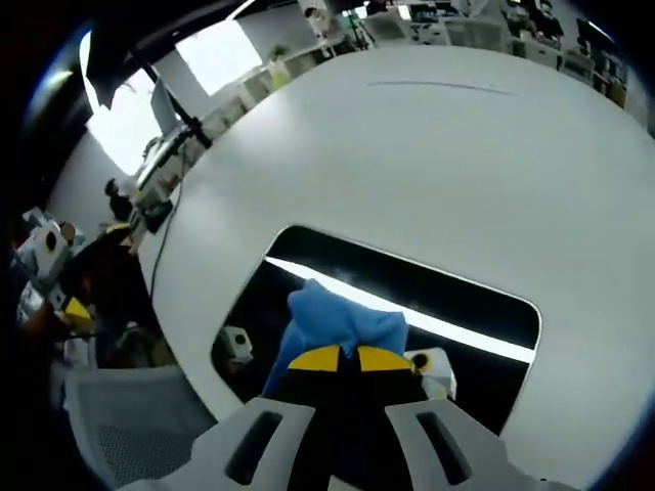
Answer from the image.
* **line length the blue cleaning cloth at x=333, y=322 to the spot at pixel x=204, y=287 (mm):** 185
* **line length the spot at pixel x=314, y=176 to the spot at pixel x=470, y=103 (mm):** 270
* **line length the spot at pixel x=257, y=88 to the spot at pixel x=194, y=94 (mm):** 1437
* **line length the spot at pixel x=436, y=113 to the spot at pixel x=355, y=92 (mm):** 207
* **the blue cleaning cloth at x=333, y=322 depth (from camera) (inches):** 4.5
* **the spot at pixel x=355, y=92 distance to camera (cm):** 35.8
